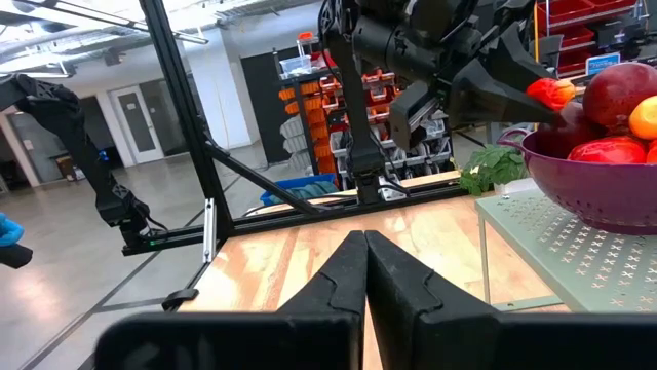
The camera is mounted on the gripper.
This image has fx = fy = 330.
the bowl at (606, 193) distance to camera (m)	0.2
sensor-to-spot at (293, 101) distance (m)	3.0
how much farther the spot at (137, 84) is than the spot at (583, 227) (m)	4.4
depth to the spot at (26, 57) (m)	4.5
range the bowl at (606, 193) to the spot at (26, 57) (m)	6.3
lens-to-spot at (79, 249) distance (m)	3.5
